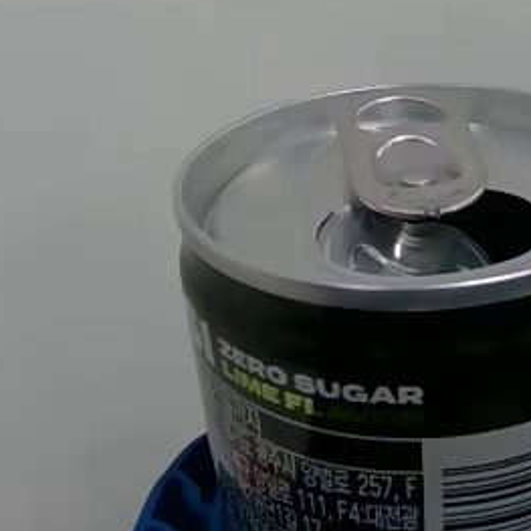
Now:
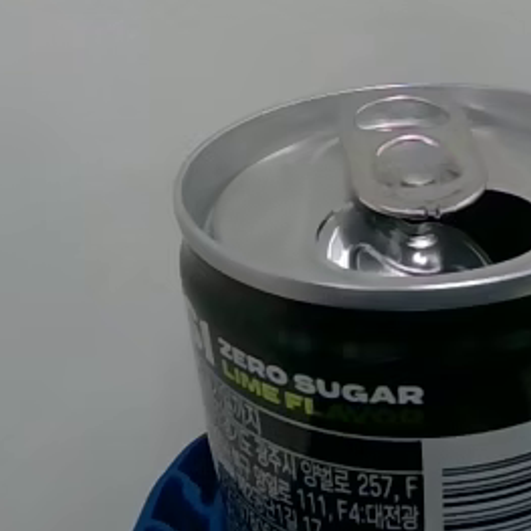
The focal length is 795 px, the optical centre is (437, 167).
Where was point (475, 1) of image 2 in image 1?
[458, 0]
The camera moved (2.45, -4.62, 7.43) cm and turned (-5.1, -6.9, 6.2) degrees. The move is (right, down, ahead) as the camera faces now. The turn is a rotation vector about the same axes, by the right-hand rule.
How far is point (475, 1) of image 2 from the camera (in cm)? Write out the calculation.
In image 1: (458, 0)
Lens distortion: small
With the camera's turn undone = (458, 0) rotated by (5.1, 6.9, -6.2) degrees = (533, -84)
Parallax in y = -84 − 1 = -85 px
Pixels from centre = -84 − 167 = -251 px
Depth = (focal length × move down − pixels from centre × move ahead) ÷ parallax = (795 × (-4.62) − (-251) × 7.43) ÷ (-85) = (-3672.9 − (-1864.93)) ÷ (-85) = -1807.97 ÷ (-85) = 21.3 cm
